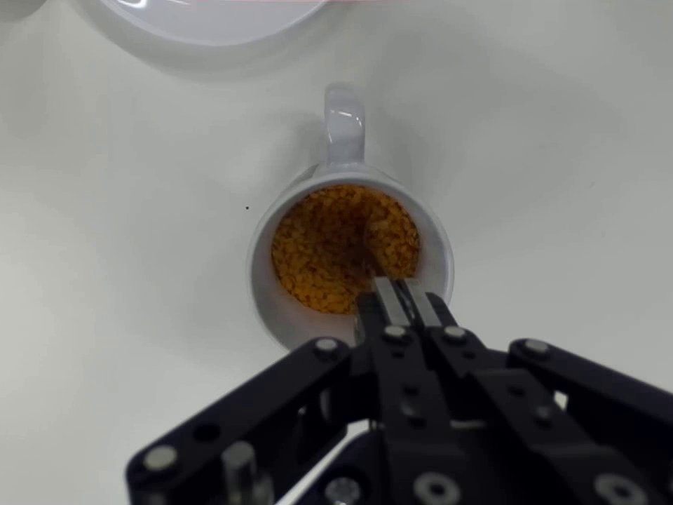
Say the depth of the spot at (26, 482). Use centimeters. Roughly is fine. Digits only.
35
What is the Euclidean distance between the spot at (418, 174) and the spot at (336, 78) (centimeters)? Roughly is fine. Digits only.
8
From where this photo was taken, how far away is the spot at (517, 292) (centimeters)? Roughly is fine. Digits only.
32
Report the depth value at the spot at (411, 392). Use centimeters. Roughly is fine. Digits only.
10
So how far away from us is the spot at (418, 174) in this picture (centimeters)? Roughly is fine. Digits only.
29
